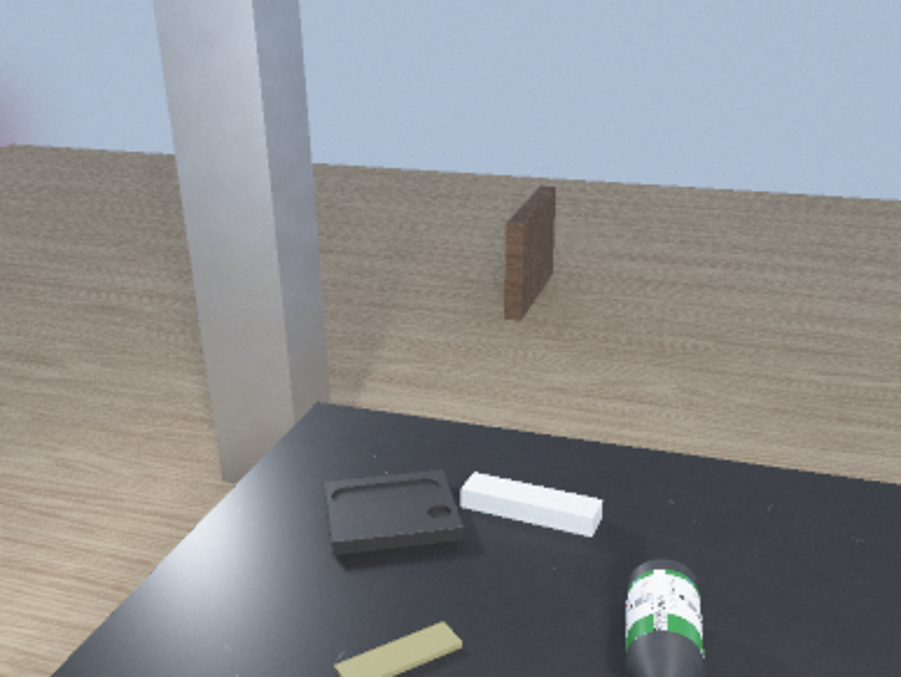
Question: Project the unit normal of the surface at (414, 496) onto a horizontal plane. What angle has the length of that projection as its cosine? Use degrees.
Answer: 85

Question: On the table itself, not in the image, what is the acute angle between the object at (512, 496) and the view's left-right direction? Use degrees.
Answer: 24

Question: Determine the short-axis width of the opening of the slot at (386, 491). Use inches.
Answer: 1.4

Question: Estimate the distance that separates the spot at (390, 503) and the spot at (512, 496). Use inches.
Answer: 5.0

